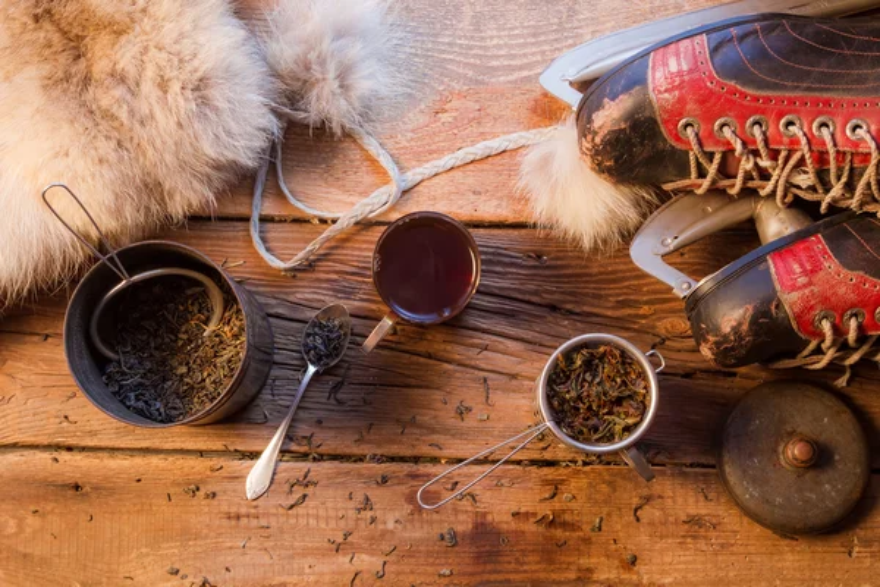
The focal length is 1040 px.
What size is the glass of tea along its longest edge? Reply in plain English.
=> The actual length of the glass of tea is close to 0.099m.
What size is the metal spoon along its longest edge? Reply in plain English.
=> The actual length of the metal spoon is close to 0.139m.
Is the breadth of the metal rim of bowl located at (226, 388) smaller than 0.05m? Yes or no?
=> no
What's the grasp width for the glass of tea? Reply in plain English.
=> The real width of the glass of tea is roughly 0.069m.
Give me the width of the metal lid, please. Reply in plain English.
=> The breadth of the metal lid is about 0.099m.
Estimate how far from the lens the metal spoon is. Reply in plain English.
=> The distance from the camera to the metal spoon is 0.675m.
